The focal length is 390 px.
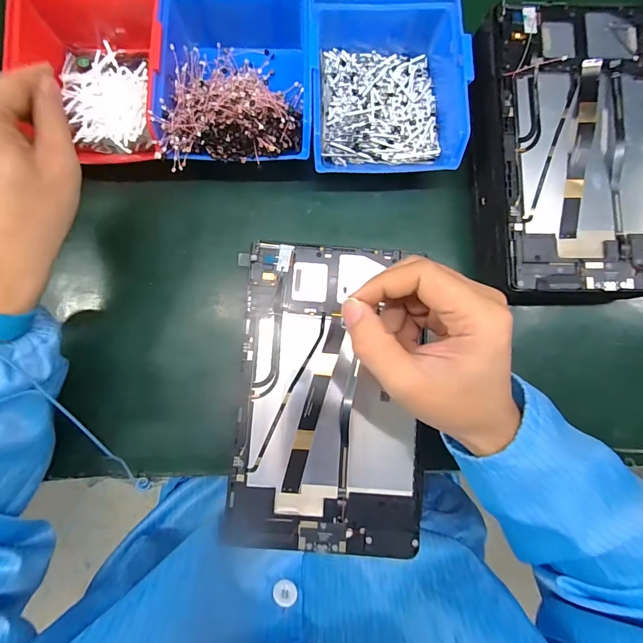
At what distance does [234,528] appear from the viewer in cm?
30.7

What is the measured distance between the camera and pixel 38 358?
0.255 meters

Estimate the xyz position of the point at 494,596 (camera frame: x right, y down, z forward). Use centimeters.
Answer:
(12.5, 19.9, 29.6)

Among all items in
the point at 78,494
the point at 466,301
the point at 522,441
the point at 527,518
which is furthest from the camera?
the point at 78,494

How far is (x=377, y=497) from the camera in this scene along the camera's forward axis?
312 millimetres

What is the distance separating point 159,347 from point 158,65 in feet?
0.754

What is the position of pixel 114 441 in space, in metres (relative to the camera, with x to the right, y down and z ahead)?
(-0.177, 0.101, 0.330)

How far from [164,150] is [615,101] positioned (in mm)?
369

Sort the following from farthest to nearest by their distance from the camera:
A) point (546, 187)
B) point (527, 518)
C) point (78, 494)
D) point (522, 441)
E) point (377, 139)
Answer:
point (78, 494)
point (377, 139)
point (546, 187)
point (527, 518)
point (522, 441)

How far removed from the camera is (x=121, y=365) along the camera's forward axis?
340mm

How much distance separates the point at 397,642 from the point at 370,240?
31.4 centimetres

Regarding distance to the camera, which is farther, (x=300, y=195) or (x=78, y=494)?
(x=78, y=494)

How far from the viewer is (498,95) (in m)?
0.313

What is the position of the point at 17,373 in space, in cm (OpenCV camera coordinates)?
(-19.1, 3.2, 23.9)

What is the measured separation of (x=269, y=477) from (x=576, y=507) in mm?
210

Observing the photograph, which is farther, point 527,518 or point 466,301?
point 527,518

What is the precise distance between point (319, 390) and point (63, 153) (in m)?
0.246

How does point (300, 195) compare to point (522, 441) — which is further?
point (300, 195)

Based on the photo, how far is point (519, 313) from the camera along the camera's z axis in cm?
35.1

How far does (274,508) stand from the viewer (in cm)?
31.1

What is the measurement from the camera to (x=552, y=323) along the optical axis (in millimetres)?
349

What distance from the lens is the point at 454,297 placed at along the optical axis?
20.6cm

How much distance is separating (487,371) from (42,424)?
303mm
